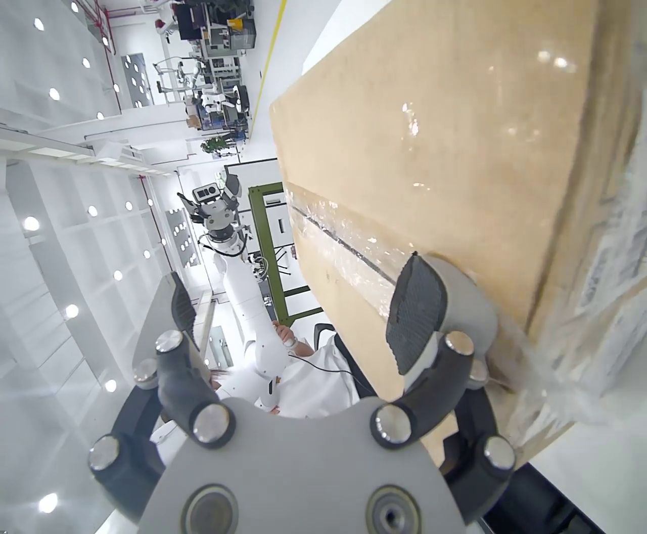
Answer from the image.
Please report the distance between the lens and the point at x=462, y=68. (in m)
About 0.063 m

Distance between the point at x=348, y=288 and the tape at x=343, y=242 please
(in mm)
About 45 mm

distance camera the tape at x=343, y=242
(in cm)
About 18.7 cm

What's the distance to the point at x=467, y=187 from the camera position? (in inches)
About 2.9 in

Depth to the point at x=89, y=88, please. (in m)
About 4.887 m

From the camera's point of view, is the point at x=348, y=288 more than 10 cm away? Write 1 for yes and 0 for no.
1

